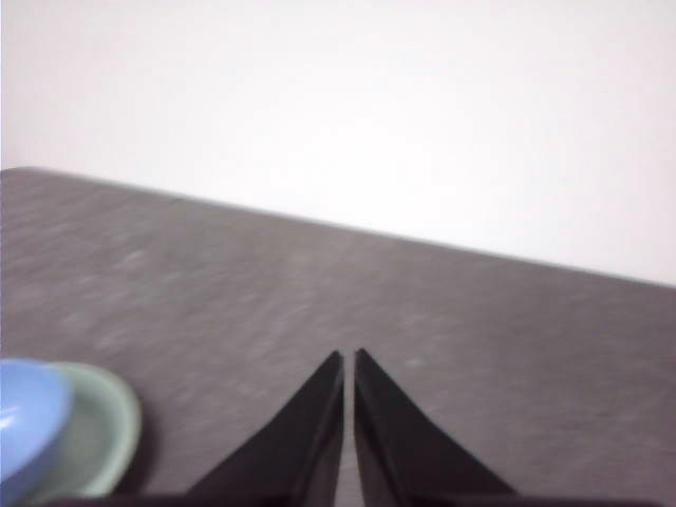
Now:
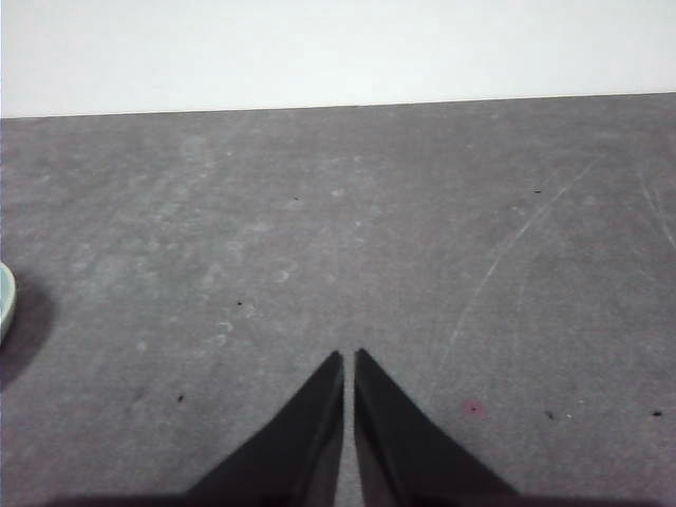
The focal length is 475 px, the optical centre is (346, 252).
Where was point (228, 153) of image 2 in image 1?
[327, 283]
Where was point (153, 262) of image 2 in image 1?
[247, 409]
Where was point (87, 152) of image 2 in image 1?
[209, 251]
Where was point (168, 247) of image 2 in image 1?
[262, 394]
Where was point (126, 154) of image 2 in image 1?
[241, 263]
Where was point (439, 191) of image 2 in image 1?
[516, 388]
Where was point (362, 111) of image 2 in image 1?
[457, 255]
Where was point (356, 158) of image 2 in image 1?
[442, 320]
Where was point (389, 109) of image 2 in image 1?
[483, 258]
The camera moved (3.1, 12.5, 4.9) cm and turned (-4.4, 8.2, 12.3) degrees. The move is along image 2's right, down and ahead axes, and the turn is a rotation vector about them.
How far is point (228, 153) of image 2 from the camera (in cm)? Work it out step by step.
In image 1: (327, 283)
Lens distortion: small
Without the rotation = (327, 283) rotated by (4.4, -8.2, -12.3) degrees = (262, 258)
Disparity in y = 258 - 153 = 105 px
Pixels from centre = 258 - 252 = 6 px
Depth = (focal length * move down - pixels from centre * move ahead) / disparity = (475 * 12.5 - 6 * 4.9) / 105 = (5937.5 - 29.4) / 105 = 5908.1 / 105 = 56.3 cm
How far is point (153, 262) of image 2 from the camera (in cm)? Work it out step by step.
In image 1: (247, 409)
Lens distortion: small
Without the rotation = (247, 409) rotated by (4.4, -8.2, -12.3) degrees = (210, 399)
Disparity in y = 399 - 262 = 137 px
Pixels from centre = 399 - 252 = 147 px
Depth = (focal length * move down - pixels from centre * move ahead) / disparity = (475 * 12.5 - 147 * 4.9) / 137 = (5937.5 - 720.3) / 137 = 5217.2 / 137 = 38.1 cm
